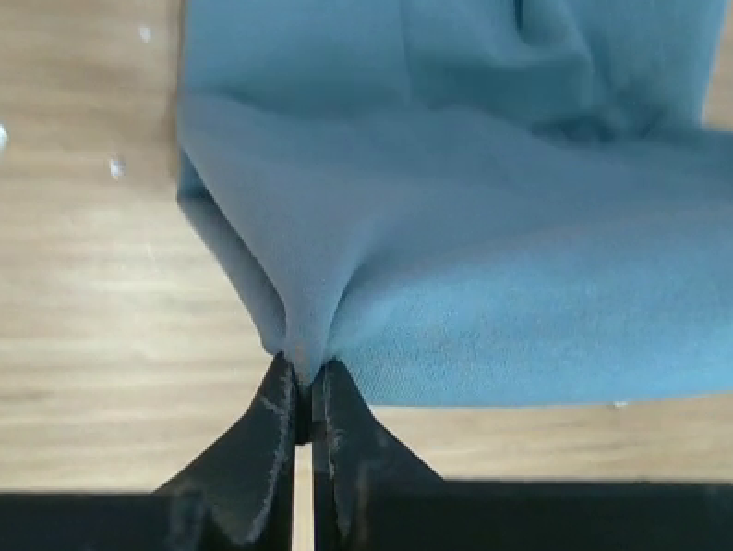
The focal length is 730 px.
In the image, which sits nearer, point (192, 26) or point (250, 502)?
point (250, 502)

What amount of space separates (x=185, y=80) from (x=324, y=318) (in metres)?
0.168

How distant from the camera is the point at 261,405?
11.1 cm

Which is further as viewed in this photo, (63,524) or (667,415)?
(667,415)

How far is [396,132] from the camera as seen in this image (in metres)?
0.299

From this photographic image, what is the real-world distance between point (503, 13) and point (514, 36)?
0.42 inches

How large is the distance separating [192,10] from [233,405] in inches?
6.85

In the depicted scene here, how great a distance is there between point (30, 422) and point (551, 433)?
0.271m

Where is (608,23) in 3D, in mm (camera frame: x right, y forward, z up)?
(110, 337, 115)

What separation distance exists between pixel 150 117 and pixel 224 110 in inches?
1.23

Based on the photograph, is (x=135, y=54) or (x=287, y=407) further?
(x=135, y=54)

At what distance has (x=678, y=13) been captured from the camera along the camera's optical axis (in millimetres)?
349

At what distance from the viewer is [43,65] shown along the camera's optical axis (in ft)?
0.873

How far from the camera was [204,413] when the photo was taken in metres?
0.332

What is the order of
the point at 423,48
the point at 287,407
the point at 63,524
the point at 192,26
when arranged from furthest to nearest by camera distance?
the point at 423,48, the point at 192,26, the point at 287,407, the point at 63,524

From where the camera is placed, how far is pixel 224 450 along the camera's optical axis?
0.306 feet

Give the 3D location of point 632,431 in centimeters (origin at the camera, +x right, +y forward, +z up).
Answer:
(15.6, 43.2, -9.2)

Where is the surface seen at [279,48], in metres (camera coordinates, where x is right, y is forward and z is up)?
(-0.035, 0.288, 0.090)

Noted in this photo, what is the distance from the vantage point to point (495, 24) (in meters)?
0.316

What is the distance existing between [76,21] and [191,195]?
0.078m

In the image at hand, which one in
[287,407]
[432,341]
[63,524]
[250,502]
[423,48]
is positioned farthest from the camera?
[423,48]

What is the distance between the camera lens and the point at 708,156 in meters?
0.321

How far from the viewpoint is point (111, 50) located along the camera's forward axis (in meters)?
0.273
